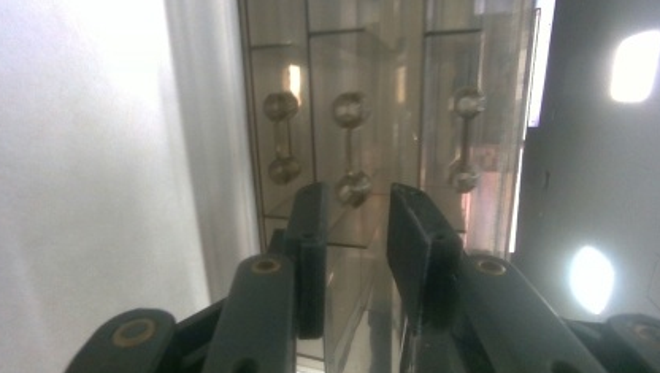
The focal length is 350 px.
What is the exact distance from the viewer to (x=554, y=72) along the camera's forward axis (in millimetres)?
3192

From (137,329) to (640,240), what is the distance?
3.244m

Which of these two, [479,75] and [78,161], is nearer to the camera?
[78,161]

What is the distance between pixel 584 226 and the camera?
2.873 metres

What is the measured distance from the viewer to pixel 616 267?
101.50 inches

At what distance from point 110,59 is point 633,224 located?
325.9cm

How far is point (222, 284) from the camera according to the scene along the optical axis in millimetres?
131

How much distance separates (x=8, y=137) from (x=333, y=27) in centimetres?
9.6

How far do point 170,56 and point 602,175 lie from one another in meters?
3.395

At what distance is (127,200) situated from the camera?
0.092 m

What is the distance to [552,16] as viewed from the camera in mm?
3176

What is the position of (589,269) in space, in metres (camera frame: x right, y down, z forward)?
(2.115, 0.673, 2.799)

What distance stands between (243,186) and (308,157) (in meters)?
0.037

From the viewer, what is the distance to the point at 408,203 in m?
0.087

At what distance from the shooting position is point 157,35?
9.9cm

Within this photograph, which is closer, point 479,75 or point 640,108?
point 479,75

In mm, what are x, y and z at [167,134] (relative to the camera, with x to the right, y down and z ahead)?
(-50, -16, 104)

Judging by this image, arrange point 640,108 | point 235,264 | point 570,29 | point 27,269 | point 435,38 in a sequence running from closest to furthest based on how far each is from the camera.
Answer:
point 27,269
point 435,38
point 235,264
point 640,108
point 570,29

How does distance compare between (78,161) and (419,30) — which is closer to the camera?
(78,161)

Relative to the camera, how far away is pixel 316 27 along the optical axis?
0.408ft

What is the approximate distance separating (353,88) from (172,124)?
0.189ft

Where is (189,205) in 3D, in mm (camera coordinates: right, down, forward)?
(-47, 6, 115)

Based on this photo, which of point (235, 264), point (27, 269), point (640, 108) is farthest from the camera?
point (640, 108)
